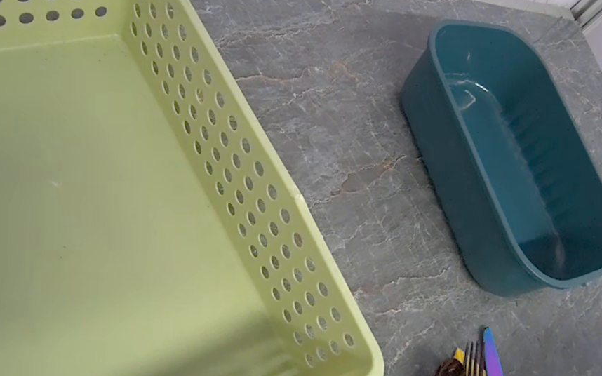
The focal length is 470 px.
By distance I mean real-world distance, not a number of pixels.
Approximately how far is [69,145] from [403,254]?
0.820 feet

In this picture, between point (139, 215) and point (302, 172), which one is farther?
point (302, 172)

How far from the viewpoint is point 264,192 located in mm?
282

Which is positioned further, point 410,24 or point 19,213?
point 410,24

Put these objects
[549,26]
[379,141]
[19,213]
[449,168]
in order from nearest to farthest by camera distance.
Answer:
[19,213] < [449,168] < [379,141] < [549,26]

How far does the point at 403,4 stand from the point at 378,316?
34.2cm

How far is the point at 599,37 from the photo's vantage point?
2.496ft

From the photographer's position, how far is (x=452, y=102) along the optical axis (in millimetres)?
392

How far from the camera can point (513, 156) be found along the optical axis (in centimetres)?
50.2

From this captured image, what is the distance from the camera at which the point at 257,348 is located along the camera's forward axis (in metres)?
0.297

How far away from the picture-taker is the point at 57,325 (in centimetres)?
26.2

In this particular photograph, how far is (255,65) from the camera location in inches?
16.25

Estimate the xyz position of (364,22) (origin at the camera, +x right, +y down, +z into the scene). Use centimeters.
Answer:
(6.7, -15.1, 49.9)

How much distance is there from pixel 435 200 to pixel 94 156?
0.916 ft

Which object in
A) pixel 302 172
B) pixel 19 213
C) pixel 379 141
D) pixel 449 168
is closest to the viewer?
pixel 19 213

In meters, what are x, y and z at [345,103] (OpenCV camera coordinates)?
(0.042, -0.068, 0.438)

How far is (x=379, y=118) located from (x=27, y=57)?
0.893 ft

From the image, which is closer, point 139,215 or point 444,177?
point 139,215

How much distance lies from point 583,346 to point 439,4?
0.389 m

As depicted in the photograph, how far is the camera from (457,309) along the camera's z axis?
1.253 feet

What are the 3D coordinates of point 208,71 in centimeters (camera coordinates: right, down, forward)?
(-5.1, -6.1, 29.1)

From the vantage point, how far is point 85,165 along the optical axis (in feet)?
1.018

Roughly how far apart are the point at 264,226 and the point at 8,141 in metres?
0.156
